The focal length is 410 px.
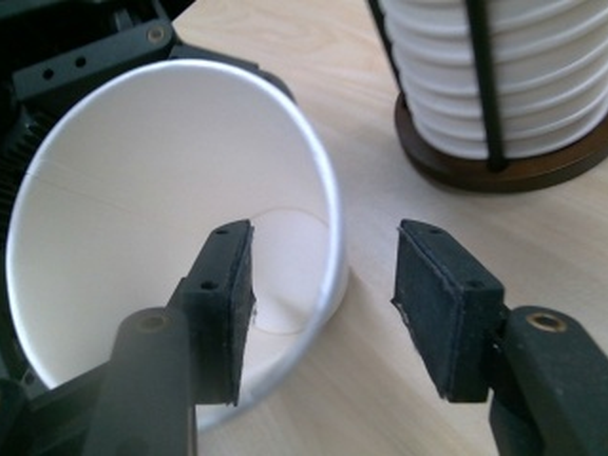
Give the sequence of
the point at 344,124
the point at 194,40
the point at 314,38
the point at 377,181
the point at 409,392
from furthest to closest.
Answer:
the point at 194,40, the point at 314,38, the point at 344,124, the point at 377,181, the point at 409,392

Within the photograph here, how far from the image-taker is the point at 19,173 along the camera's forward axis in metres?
0.130

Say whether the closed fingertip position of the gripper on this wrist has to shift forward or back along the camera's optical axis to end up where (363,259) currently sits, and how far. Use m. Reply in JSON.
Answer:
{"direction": "forward", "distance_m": 0.089}

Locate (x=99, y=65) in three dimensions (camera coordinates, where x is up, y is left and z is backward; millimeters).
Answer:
(47, 60, -118)

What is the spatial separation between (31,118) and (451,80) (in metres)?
0.149

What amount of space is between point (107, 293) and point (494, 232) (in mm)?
156

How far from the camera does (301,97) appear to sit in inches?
11.37

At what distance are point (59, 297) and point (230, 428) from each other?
4.57 inches

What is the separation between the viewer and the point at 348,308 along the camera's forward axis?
0.628 feet

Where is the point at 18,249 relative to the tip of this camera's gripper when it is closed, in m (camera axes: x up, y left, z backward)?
(0.001, 0.071, 0.020)

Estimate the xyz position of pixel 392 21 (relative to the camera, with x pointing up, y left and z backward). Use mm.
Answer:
(82, -35, -165)

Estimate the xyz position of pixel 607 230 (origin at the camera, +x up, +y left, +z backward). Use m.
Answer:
(-0.001, -0.119, -0.166)

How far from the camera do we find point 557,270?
165 mm

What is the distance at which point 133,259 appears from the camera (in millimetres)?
111

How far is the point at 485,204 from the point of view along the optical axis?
0.631ft

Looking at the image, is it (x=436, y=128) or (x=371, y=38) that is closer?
(x=436, y=128)

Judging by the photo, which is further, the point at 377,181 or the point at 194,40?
the point at 194,40

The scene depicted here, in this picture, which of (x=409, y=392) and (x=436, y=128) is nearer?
(x=409, y=392)

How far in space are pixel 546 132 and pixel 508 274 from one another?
0.060 metres

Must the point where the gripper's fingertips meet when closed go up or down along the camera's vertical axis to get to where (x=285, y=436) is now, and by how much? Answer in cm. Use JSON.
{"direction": "down", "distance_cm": 8.1}

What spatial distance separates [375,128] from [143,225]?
167 mm

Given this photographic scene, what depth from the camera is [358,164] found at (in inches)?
9.25

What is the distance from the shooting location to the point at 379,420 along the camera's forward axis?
162mm

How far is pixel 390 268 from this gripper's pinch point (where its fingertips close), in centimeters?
8.9

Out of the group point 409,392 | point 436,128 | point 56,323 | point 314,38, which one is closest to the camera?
point 56,323

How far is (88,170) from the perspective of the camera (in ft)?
0.334

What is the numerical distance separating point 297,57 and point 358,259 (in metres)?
0.187
